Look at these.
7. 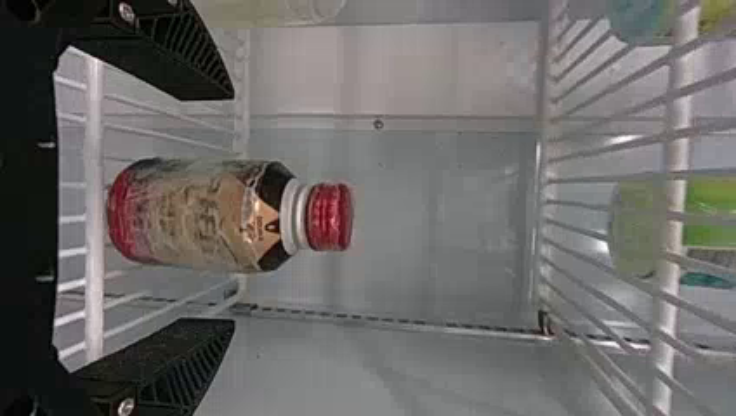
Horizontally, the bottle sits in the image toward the left.
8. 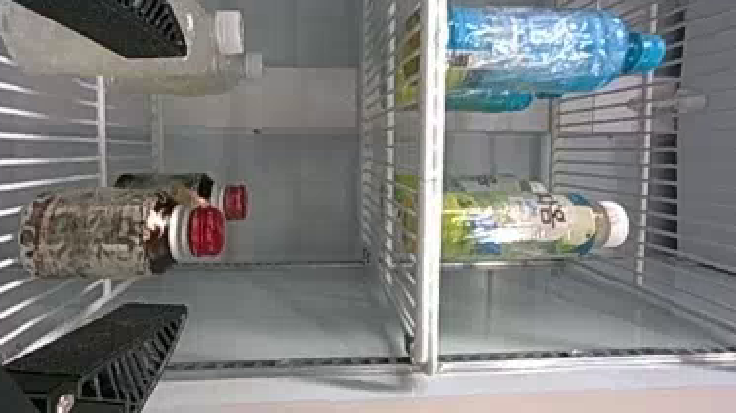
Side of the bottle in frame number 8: left.
